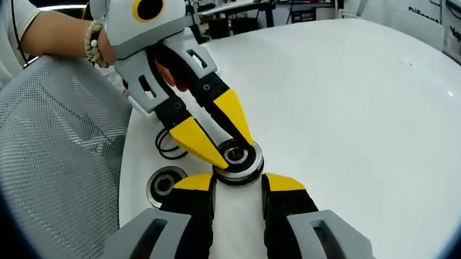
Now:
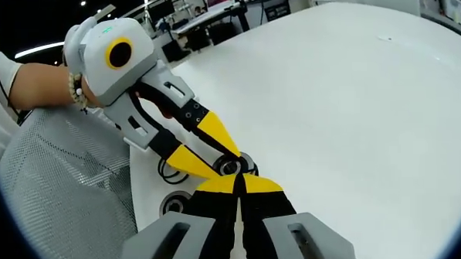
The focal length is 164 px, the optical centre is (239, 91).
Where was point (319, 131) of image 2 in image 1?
[334, 134]
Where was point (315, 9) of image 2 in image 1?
[342, 21]
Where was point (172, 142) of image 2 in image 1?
[181, 112]
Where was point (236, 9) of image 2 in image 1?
[265, 4]
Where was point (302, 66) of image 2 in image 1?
[324, 68]
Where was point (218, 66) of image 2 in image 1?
[239, 53]
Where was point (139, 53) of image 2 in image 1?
[169, 12]
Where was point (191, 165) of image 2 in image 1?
[196, 141]
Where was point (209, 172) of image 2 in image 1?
[214, 153]
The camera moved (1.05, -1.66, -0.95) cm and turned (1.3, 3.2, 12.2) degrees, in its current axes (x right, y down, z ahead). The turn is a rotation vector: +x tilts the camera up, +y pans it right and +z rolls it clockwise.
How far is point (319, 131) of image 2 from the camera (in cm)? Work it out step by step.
Match in image 1: (334, 134)
Lens distortion: too large to triangulate
Depth ~ 15.5 cm
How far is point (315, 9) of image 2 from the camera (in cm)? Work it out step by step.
Match in image 1: (342, 21)
Lens distortion: too large to triangulate
Depth ~ 61.4 cm
